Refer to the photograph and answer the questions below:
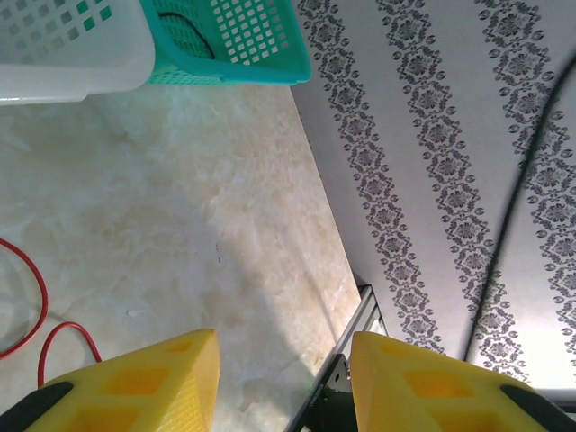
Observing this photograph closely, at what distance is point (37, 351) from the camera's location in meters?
0.222

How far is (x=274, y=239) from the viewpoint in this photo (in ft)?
1.565

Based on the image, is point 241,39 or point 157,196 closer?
point 157,196

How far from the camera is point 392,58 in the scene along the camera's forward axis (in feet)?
1.982

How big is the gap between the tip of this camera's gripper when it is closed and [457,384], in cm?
4.2

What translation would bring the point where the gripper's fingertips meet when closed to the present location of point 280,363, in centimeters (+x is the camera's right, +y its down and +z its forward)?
(-0.3, 14.0, 33.3)

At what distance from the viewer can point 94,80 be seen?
0.181m

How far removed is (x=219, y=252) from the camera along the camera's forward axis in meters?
0.382

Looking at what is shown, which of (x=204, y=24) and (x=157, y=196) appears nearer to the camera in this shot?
(x=157, y=196)

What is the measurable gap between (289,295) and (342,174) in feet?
1.036

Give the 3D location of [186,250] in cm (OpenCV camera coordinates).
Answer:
(-9.3, 3.1, 34.6)

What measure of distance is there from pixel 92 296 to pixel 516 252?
0.639 m

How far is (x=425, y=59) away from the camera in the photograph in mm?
582

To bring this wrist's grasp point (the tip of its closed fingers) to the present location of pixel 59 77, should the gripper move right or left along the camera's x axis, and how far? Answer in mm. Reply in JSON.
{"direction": "left", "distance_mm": 106}

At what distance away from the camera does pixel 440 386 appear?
0.234 ft

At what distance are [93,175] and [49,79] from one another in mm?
132

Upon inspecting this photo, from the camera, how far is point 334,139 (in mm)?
690

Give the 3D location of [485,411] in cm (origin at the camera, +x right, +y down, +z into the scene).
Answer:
(3.4, 3.2, 5.8)

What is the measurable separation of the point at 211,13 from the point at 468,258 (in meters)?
0.576

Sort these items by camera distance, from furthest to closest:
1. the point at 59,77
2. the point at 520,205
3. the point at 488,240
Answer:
the point at 488,240 > the point at 520,205 > the point at 59,77

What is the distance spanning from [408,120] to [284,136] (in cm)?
22.7

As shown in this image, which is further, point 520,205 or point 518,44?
point 520,205

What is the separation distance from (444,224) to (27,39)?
0.632 meters

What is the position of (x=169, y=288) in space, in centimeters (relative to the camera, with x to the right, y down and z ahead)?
(-10.1, 6.2, 31.8)

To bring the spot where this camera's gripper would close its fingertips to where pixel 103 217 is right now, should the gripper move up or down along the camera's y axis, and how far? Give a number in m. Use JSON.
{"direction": "up", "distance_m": 0.036}

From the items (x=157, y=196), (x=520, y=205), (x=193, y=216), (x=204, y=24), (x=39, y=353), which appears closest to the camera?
(x=39, y=353)

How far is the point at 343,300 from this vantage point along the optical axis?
0.613 m
